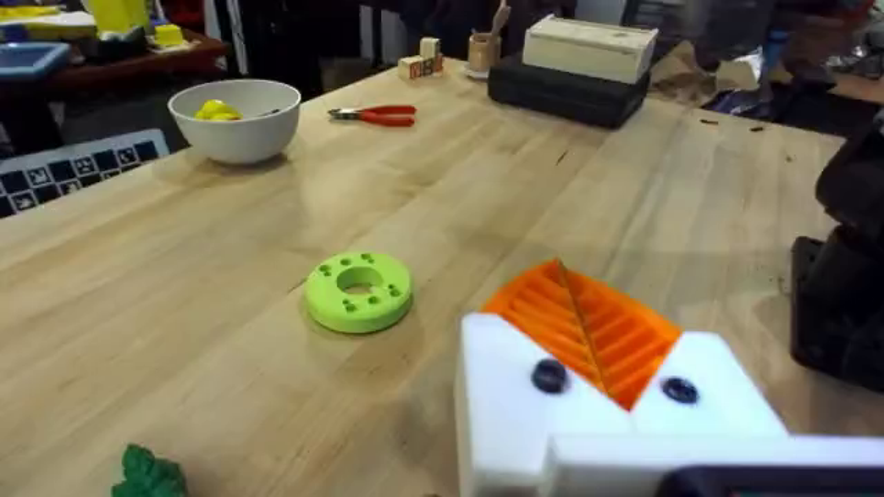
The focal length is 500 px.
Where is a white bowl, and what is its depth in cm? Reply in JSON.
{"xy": [236, 138], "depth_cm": 56.7}
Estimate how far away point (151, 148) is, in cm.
144.1
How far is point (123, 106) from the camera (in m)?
3.247
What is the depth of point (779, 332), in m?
0.419
